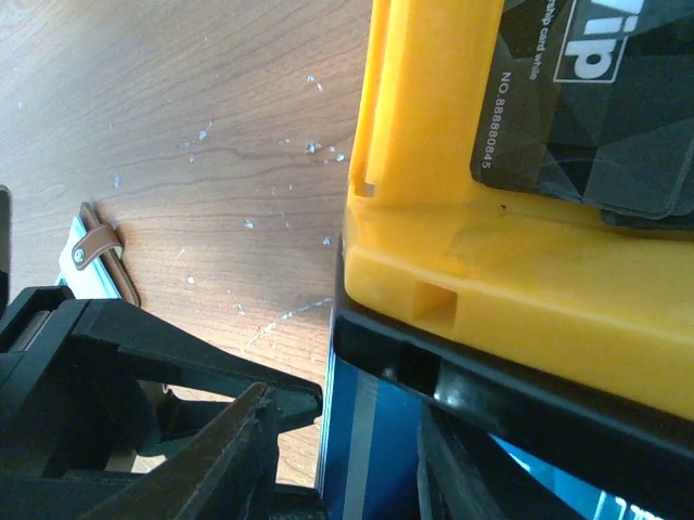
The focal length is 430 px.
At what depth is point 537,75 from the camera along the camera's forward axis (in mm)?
113

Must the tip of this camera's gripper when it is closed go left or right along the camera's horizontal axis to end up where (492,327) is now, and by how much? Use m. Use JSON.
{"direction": "right", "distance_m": 0.019}

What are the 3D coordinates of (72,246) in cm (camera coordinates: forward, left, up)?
(33.3, 21.7, 0.9)

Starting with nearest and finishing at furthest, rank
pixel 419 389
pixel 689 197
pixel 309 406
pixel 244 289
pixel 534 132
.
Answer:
1. pixel 419 389
2. pixel 689 197
3. pixel 534 132
4. pixel 309 406
5. pixel 244 289

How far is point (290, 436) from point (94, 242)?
201mm

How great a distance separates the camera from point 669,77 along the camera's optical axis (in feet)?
0.30

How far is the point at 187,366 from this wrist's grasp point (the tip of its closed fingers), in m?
0.06

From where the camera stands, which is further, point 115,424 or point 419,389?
point 115,424

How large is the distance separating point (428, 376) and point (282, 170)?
14.7 cm

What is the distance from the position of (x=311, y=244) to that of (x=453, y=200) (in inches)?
2.95

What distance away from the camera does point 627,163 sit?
0.10 m

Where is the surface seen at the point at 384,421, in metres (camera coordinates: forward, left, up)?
(0.121, -0.011, -0.047)

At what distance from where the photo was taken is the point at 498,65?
0.398ft

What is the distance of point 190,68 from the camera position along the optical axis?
22.7 cm

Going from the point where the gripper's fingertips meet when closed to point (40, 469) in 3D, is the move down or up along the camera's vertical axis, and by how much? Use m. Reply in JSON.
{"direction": "down", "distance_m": 0.023}

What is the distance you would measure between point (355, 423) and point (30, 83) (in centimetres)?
45.3

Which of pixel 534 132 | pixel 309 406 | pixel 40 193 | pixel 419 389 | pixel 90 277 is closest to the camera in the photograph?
pixel 419 389

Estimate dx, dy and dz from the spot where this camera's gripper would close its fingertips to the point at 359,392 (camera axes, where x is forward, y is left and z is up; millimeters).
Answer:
(17, -2, -3)

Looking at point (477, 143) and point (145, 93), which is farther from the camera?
point (145, 93)

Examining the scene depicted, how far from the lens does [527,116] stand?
11.6 cm

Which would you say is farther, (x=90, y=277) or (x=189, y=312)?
(x=90, y=277)

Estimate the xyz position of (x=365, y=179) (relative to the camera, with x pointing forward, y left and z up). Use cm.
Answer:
(11.0, -0.5, 2.0)

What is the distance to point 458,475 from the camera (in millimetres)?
65

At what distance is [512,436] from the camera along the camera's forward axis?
0.06 metres

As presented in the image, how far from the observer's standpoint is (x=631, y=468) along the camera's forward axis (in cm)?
4.8

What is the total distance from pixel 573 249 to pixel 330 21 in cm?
13.2
